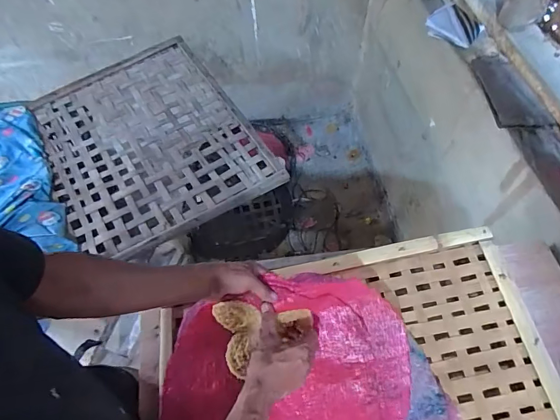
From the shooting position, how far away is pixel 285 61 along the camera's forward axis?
1.54 meters

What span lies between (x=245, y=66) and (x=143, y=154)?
74.7 cm

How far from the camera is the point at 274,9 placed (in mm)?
1338

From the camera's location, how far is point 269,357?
526 mm

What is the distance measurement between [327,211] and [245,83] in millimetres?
632

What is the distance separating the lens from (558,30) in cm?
79.6

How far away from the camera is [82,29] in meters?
1.23

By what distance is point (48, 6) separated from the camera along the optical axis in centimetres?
115.1

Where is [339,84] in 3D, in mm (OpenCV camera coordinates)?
(258, -538, 1659)

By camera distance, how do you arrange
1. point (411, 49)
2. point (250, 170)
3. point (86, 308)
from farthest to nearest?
point (411, 49) → point (250, 170) → point (86, 308)

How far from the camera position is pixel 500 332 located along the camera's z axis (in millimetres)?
632

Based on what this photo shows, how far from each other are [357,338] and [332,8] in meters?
1.17

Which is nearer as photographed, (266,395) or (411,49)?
(266,395)

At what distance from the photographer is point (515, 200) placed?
0.82 m

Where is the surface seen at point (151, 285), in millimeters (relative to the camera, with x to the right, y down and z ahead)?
(-167, 98, 505)

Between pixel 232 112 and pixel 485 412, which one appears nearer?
pixel 485 412

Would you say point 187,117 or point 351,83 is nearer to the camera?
point 187,117

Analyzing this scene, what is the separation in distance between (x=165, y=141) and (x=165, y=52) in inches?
11.61

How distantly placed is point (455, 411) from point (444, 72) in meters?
0.81

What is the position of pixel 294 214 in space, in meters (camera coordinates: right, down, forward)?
(0.059, 0.019, 1.519)

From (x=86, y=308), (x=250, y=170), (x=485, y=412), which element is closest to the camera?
(x=86, y=308)

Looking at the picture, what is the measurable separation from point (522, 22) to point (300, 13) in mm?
767

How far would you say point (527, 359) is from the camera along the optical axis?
2.001ft
